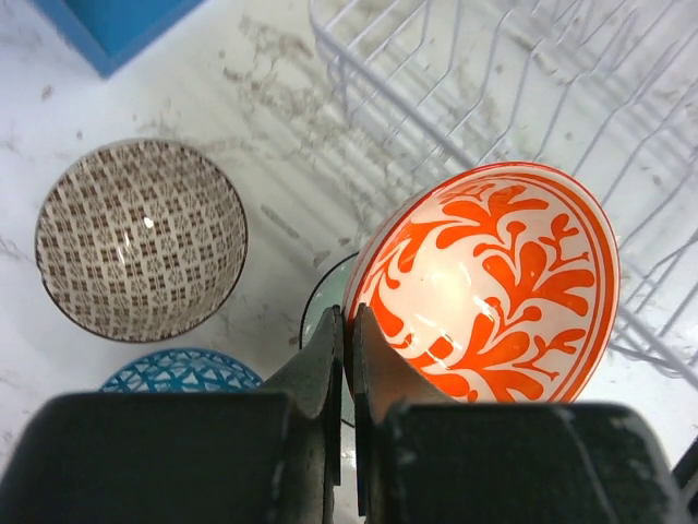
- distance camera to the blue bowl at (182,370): 10.6 inches.
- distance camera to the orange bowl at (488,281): 7.3 inches.
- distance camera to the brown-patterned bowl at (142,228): 11.3 inches.
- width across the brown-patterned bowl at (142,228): 4.5 inches.
